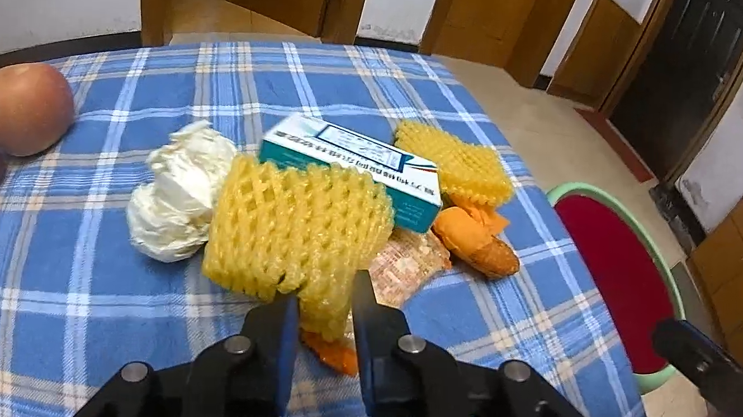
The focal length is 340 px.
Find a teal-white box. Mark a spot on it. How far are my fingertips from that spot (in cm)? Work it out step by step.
Where the fingertips would meet: pixel (329, 281), depth ≈ 13.1 cm
Teal-white box: pixel (301, 140), depth ≈ 15.7 cm
Ahead = object depth - fingertip depth = 15.7 - 13.1 = 2.6 cm
Right of the fingertips ≈ -1.3 cm
Down from the fingertips ≈ -5.8 cm
Total distance = √(ahead² + right² + down²) = √(2.6² + (-1.3)² + (-5.8)²) = 6.5 cm
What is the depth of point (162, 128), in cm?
22.1
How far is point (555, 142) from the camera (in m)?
1.530
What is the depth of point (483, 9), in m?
1.690
